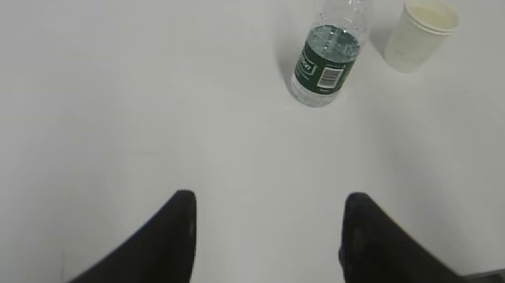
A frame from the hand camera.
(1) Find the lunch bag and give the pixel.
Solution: I can't spot any lunch bag.
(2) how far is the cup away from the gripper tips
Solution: 443 mm
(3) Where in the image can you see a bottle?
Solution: (x=331, y=56)
